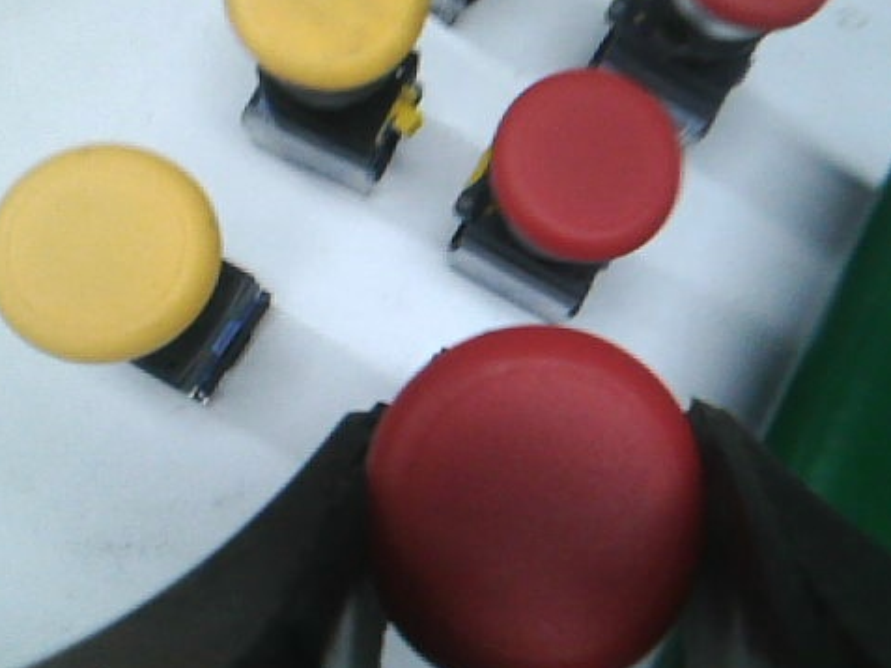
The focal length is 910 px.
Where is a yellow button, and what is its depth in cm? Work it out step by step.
Location: (103, 249)
Endpoints: (102, 144), (102, 361)
Span in the image = 361 − 144 = 217 px
Actual span ≈ 3.8 cm
Depth = focal length × actual span ÷ span in the image = 910 × 3.8 ÷ 217 = 15.9 cm
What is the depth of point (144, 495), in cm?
22.1
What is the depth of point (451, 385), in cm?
10.7
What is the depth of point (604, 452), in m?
0.106
